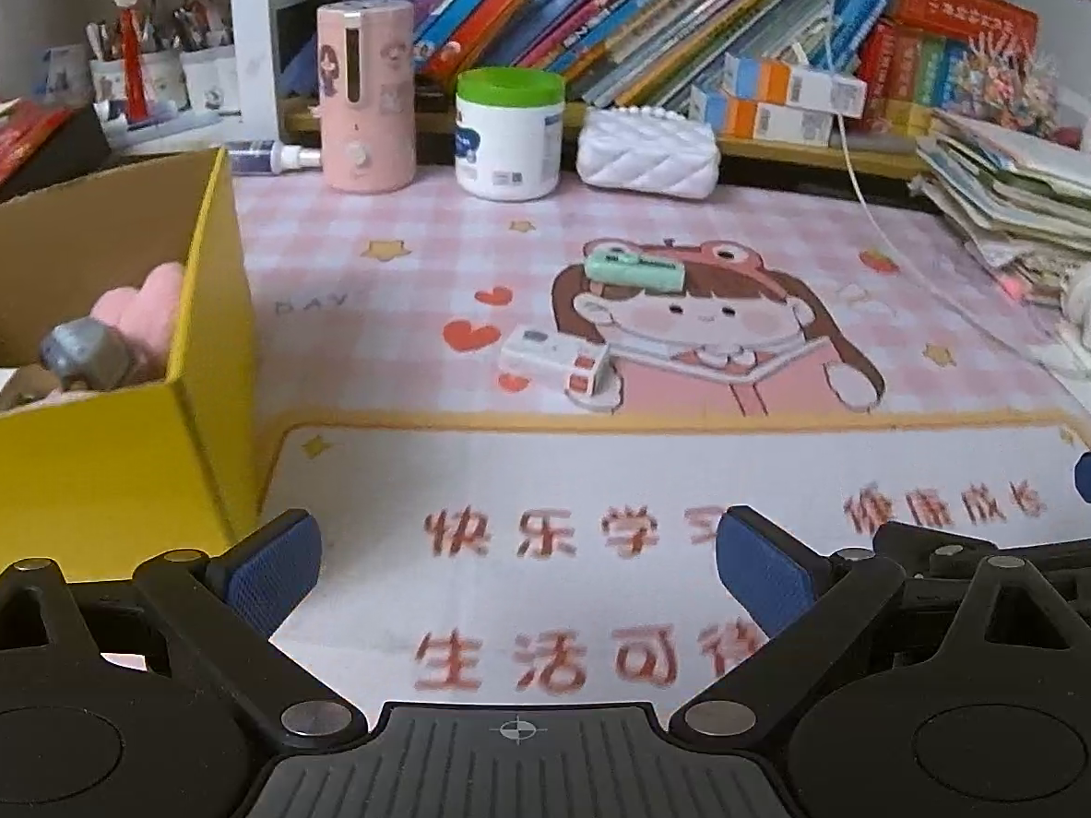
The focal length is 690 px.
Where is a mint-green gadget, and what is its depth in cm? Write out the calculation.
Location: (633, 269)
Edges: (583, 260), (684, 277)
Apparent span = sqrt((684 - 583)**2 + (277 - 260)**2) = 102 px
Actual span ~ 7.0 cm
Distance from the camera = focal length * actual span / apparent span = 690 * 7.0 / 102 = 47.4 cm
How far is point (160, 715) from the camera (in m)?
0.055
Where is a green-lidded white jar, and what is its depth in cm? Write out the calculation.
Location: (508, 135)
Edges: (453, 132), (562, 137)
Apparent span = sqrt((562 - 453)**2 + (137 - 132)**2) = 109 px
Actual span ~ 9.2 cm
Distance from the camera = focal length * actual span / apparent span = 690 * 9.2 / 109 = 58.2 cm
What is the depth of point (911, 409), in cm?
37.1
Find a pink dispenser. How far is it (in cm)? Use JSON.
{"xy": [365, 97], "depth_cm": 53.1}
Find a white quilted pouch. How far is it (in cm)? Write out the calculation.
Location: (647, 157)
Edges: (577, 142), (720, 160)
Apparent span = sqrt((720 - 577)**2 + (160 - 142)**2) = 144 px
Actual span ~ 12.5 cm
Distance from the camera = focal length * actual span / apparent span = 690 * 12.5 / 144 = 59.9 cm
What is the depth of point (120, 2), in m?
0.540
